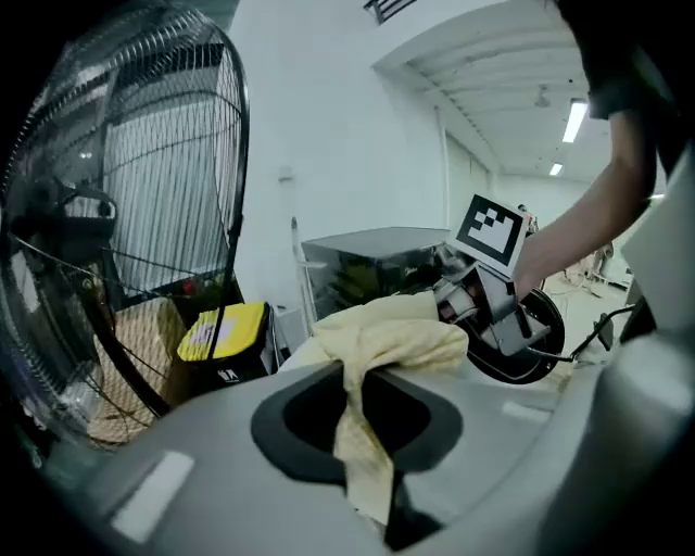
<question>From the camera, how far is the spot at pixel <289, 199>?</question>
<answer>83.4 centimeters.</answer>
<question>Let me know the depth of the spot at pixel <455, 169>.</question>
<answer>206.9 centimeters.</answer>
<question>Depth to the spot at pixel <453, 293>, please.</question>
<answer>13.7 centimeters.</answer>
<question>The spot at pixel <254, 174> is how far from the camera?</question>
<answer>69.2 centimeters.</answer>
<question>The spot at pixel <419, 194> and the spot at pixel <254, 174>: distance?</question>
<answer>146.0 centimeters.</answer>
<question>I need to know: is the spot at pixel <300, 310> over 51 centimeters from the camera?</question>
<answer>Yes.</answer>
